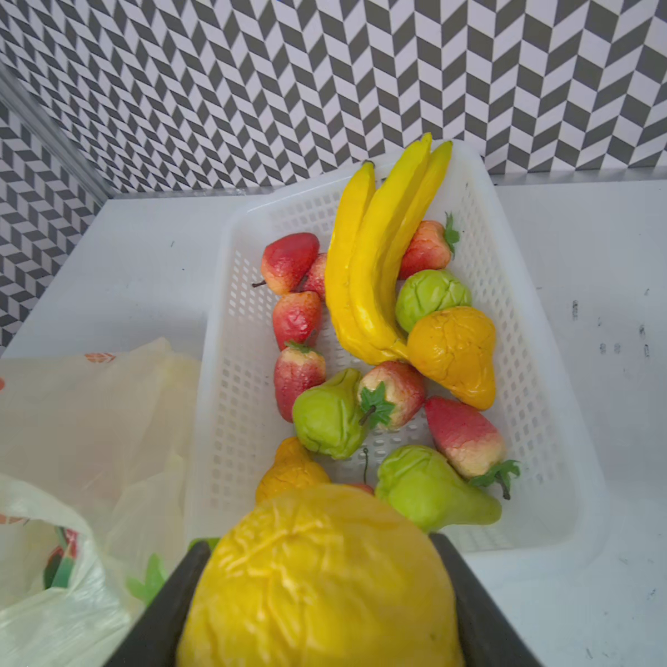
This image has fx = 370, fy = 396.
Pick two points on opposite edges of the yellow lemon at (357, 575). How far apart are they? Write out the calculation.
Real size ~ 4.5 cm
Edges: (202, 575), (447, 575)
Apparent size = 447 - 202 = 245 px
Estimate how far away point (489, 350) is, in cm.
28.4
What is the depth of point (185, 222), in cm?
62.6
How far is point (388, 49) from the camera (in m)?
0.40
